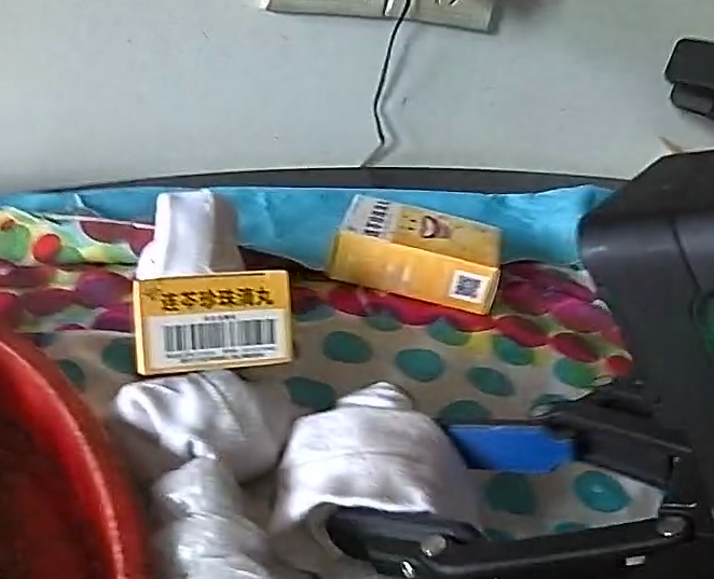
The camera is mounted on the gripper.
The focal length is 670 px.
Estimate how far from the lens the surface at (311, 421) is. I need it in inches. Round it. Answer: 9 inches.
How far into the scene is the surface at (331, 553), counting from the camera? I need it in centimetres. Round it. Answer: 20 centimetres.
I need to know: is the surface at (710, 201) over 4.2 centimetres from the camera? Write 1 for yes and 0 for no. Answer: 1
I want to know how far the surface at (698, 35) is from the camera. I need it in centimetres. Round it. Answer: 54 centimetres.
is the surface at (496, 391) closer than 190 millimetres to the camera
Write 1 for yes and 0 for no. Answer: 0
